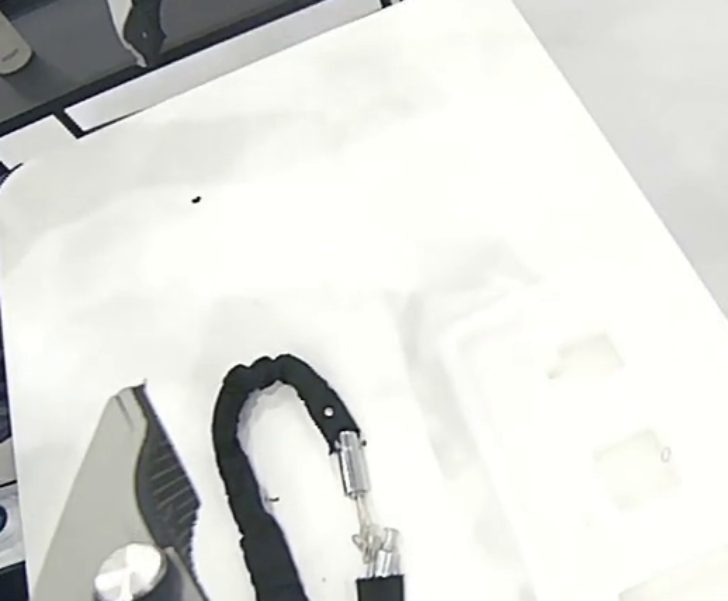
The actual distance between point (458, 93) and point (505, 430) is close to 36.4 cm.
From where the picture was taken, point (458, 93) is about 68.2 cm away.
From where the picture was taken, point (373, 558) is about 49.8 cm away.
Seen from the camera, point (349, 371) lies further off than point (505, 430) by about 10.4 cm.
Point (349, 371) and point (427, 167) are 21.1 cm apart.
